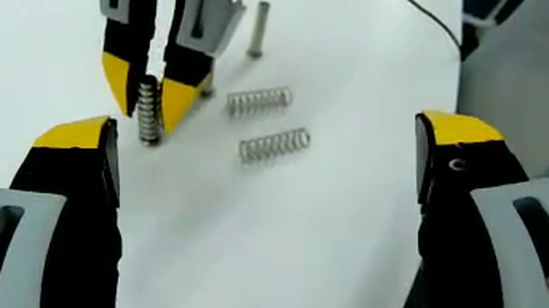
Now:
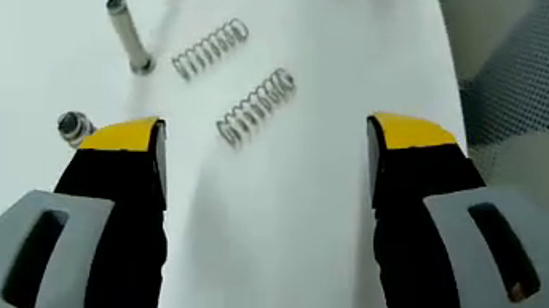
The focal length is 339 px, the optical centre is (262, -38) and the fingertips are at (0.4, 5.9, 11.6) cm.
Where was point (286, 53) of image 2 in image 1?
[313, 123]
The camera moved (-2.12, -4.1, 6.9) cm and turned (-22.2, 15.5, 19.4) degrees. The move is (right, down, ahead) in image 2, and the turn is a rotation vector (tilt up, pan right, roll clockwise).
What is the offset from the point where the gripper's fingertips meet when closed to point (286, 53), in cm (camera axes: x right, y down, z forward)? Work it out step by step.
Match in image 1: (313, 123)
Lens distortion: too large to triangulate
Depth by eye ≈ 21.9 cm
Right of the camera = (x − centre x) × depth ÷ focal length = (286 − 262) × 21.9 ÷ 339 = 1.6 cm
Down from the camera = (y − centre y) × depth ÷ focal length = (53 − (-38)) × 21.9 ÷ 339 = 5.9 cm
Offset = (right, down, depth) − fingertips = (1.6, 5.9, 21.9) − (0.4, 5.9, 11.6) = (1.2, 0.0, 10.3) cm
Would the fingertips close on that exact spot? no
